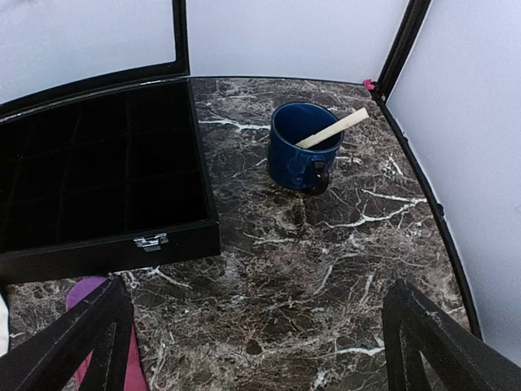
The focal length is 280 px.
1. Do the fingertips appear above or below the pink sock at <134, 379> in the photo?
The fingertips appear above the pink sock at <134, 379> in the photo.
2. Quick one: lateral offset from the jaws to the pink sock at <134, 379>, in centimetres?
Something like 11.8 centimetres to the left.
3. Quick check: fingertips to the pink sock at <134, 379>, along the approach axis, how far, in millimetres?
The pink sock at <134, 379>: 27 millimetres.
